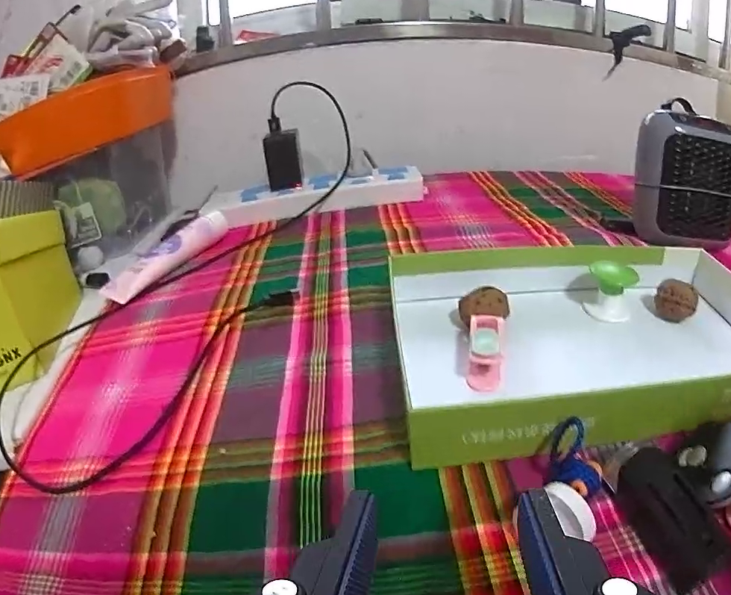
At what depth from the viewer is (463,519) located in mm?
162

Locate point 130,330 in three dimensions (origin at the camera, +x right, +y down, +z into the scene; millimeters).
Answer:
(-187, 17, 331)

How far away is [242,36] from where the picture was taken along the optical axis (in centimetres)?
64.8

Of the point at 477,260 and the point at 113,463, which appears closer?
the point at 113,463

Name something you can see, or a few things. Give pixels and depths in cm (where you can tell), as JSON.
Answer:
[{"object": "white floor", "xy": [588, 357], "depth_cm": 23.8}, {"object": "green-topped suction cup", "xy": [606, 286], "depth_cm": 26.1}, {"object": "cable", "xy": [186, 399]}, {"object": "orange-lidded bin", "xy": [74, 118]}, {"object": "tube", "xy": [163, 256], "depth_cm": 40.5}, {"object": "charger", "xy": [283, 161], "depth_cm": 49.9}]

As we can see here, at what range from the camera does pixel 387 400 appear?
22.8 centimetres

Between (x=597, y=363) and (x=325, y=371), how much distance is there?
0.15m

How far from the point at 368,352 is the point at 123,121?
16.33 inches

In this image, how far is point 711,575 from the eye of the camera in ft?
0.33

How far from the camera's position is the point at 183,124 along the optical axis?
2.030 ft

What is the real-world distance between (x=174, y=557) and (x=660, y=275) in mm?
355

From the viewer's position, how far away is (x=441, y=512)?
0.548ft

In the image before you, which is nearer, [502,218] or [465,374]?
[465,374]

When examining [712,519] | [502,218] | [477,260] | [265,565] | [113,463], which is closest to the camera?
[712,519]

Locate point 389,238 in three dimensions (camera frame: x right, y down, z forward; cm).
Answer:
(2.1, -5.3, 41.2)

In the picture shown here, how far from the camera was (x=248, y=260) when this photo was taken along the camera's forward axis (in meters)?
0.41

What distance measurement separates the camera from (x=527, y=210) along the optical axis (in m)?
0.47

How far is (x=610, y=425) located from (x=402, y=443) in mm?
95
